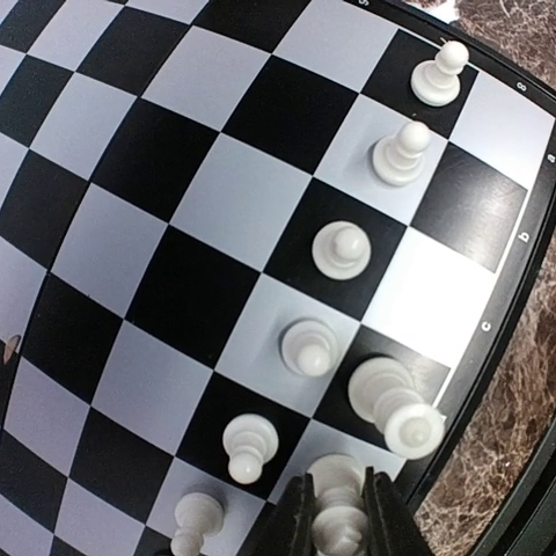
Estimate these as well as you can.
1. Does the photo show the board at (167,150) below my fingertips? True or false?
false
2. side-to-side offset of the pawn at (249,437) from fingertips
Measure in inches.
1.0 inches left
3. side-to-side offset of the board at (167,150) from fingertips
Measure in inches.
2.1 inches left
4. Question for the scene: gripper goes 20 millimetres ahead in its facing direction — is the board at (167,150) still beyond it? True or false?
true
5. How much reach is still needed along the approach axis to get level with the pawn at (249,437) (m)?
~0.012 metres
